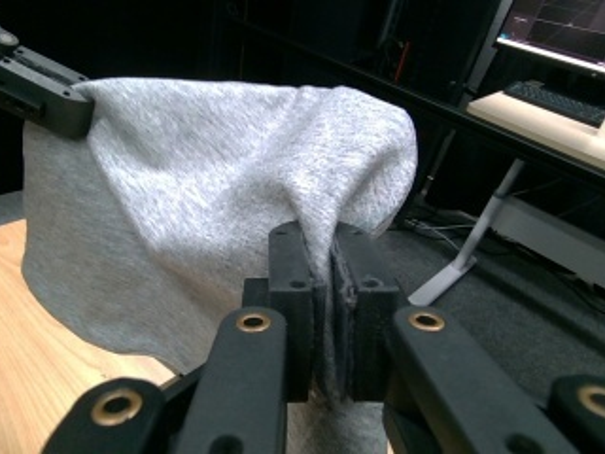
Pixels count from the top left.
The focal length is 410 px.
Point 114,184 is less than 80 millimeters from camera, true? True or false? False
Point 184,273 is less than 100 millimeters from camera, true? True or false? False
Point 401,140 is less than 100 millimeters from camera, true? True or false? False
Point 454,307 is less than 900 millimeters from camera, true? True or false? False
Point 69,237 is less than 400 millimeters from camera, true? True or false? True
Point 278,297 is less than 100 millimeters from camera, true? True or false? True
